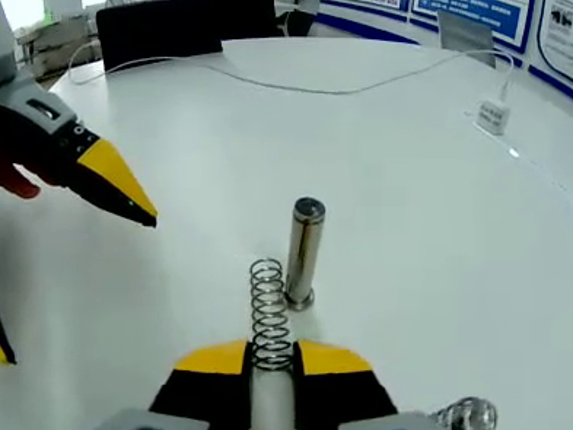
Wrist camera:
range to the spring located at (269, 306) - 13.9 centimeters
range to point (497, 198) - 21.5 centimeters
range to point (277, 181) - 21.3 centimeters
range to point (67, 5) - 268.2 centimeters
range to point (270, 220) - 18.4 centimeters
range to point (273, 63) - 45.0 centimeters
